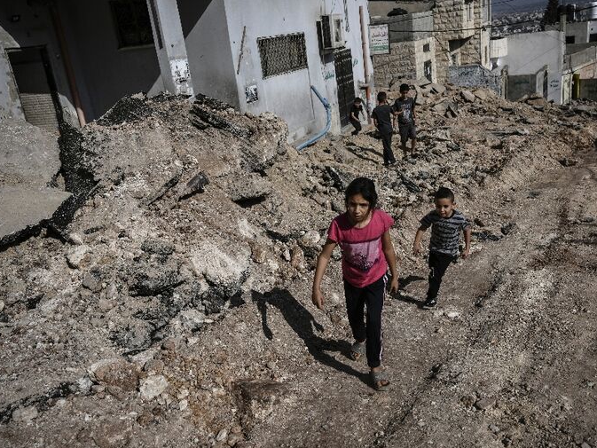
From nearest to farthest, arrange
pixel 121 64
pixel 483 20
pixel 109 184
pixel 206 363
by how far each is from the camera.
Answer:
pixel 206 363 < pixel 109 184 < pixel 121 64 < pixel 483 20

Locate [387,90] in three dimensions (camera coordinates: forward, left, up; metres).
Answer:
(18.89, -3.60, 5.43)

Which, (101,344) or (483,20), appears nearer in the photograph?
(101,344)

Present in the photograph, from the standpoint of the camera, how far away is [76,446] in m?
3.25

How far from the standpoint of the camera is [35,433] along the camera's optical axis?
326cm

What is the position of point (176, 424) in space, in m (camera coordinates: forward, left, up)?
(3.60, 0.89, -1.47)

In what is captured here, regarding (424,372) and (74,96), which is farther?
(74,96)

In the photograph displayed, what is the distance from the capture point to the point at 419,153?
10876 millimetres

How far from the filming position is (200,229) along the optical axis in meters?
5.52

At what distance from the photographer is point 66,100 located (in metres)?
9.77

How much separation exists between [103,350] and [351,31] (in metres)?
12.6

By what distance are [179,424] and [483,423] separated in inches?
87.5

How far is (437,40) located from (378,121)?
16524mm

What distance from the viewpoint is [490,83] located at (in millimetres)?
23926

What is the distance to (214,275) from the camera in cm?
511

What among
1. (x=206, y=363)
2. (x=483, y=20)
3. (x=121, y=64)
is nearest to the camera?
(x=206, y=363)

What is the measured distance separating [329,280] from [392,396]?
2.04 m

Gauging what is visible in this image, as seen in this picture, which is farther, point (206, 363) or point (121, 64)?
point (121, 64)

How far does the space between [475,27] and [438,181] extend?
64.2 feet

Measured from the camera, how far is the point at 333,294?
545 centimetres

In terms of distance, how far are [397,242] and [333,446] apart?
3915 mm

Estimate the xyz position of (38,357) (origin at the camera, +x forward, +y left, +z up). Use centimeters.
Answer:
(386, 200, -103)

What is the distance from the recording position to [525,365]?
397 centimetres
